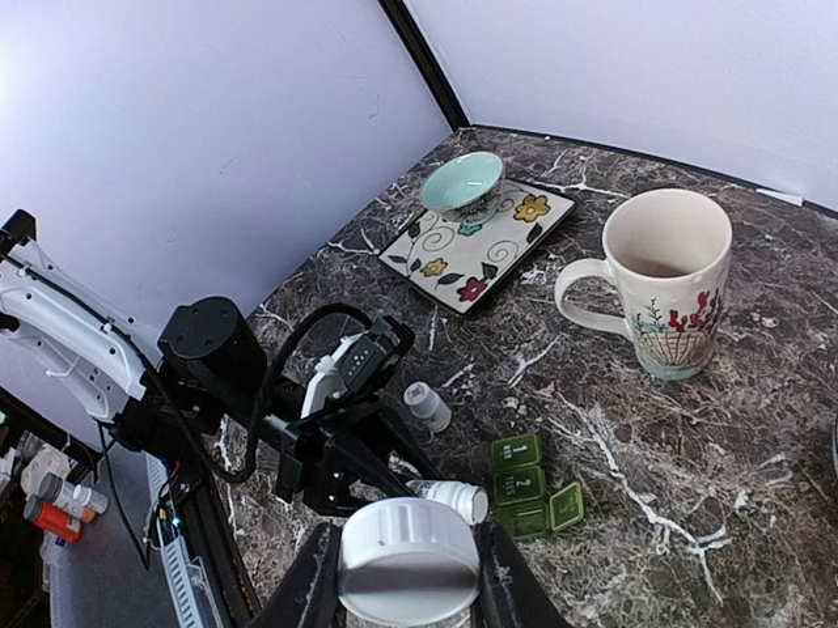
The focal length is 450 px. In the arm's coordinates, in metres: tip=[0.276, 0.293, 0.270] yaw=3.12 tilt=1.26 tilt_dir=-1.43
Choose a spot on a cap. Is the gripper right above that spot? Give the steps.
Cap: pixel (409, 572)
Spot straight below the gripper: (408, 542)
Gap right in the image ≈ 0.007 m
Gap up in the image ≈ -0.011 m
Image right, in the arm's axes = (cos(yaw), sin(yaw)) = (cos(3.12), sin(3.12)) = (-1.000, 0.022)
Image up, in the arm's axes = (-sin(yaw), cos(yaw)) = (-0.022, -1.000)
Move = gap right × image right + gap up × image up = 0.007 × (-1.000, 0.022) + (-0.011) × (-0.022, -1.000) = (-0.007, 0.011) m
Goal = tip + move = (0.276, 0.293) + (-0.007, 0.011) = (0.269, 0.304) m
Distance to move = √((-0.007)² + 0.011²) = 0.013 m
Lined up (within 0.02 m)? 0.013 < 0.02, so yes
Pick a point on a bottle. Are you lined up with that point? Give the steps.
Bottle: pixel (469, 500)
Spot straight below the gripper: (408, 542)
Gap right in the image ≈ -0.043 m (as if seen from straight overhead; perspective puts the point's pixel right of the landing spot)
Gap up in the image ≈ 0.074 m
Image right, in the arm's axes = (cos(yaw), sin(yaw)) = (cos(3.12), sin(3.12)) = (-1.000, 0.022)
Image up, in the arm's axes = (-sin(yaw), cos(yaw)) = (-0.022, -1.000)
Move = gap right × image right + gap up × image up = -0.043 × (-1.000, 0.022) + 0.074 × (-0.022, -1.000) = (0.041, -0.075) m
Goal = tip + move = (0.276, 0.293) + (0.041, -0.075) = (0.317, 0.218) m
Distance to move = √(0.041² + (-0.075)²) = 0.085 m
Lined up (within 0.02 m)? 0.085 ≥ 0.02, so no
